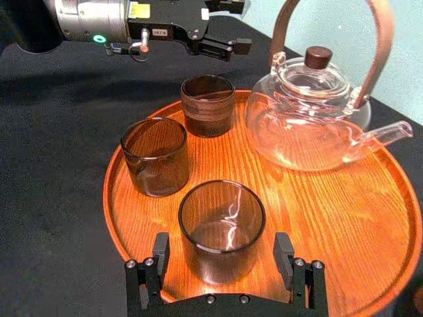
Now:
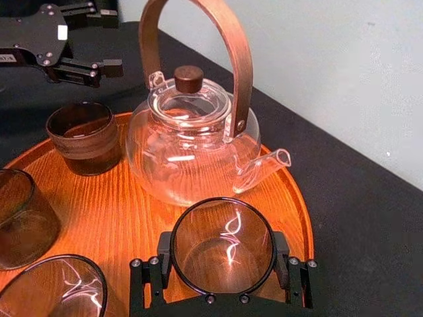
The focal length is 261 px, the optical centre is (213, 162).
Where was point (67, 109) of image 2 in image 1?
[194, 79]
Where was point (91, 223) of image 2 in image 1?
[213, 173]
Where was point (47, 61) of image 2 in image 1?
[195, 36]
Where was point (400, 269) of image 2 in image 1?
out of view
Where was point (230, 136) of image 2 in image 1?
[354, 107]
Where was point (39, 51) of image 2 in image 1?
[189, 28]
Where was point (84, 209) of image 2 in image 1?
[205, 161]
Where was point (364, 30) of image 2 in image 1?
out of view
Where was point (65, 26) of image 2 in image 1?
[207, 9]
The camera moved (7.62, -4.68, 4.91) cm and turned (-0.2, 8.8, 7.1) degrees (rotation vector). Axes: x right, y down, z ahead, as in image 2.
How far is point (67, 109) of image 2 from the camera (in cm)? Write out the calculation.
Same point in image 1: (194, 79)
Lens distortion: small
With the camera's turn undone = (194, 79) rotated by (0.2, -8.8, -7.1) degrees = (142, 81)
Parallax in x = 142 - 67 = 75 px
Pixels from centre = 142 - 213 = -71 px
Depth = (focal length * move right - pixels from centre * move ahead) / parallax = (261 * 7.62 - (-71) * 4.91) / 75 = (1988.82 - (-348.61)) / 75 = 2337.43 / 75 = 31.2 cm
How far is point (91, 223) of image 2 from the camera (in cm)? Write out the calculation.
Same point in image 1: (213, 173)
Lens distortion: small
With the camera's turn undone = (213, 173) rotated by (0.2, -8.8, -7.1) degrees = (174, 175)
Parallax in x = 174 - 91 = 83 px
Pixels from centre = 174 - 213 = -39 px
Depth = (focal length * move right - pixels from centre * move ahead) / parallax = (261 * 7.62 - (-39) * 4.91) / 83 = (1988.82 - (-191.49)) / 83 = 2180.31 / 83 = 26.3 cm
